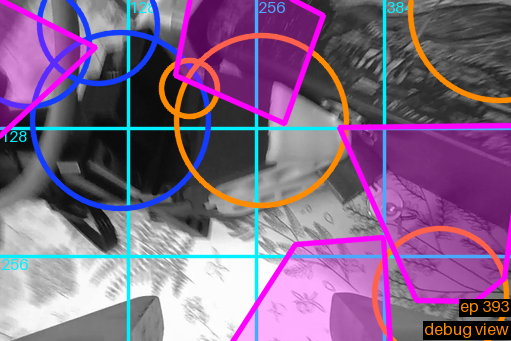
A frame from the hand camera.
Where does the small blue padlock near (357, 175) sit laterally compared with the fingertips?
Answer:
4.7 cm right, more or less.
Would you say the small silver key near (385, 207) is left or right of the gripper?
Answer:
Right, no doubt.
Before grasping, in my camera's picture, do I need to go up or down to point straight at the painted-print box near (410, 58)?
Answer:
Up, in its own frame.
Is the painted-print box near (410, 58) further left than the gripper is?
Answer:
nope
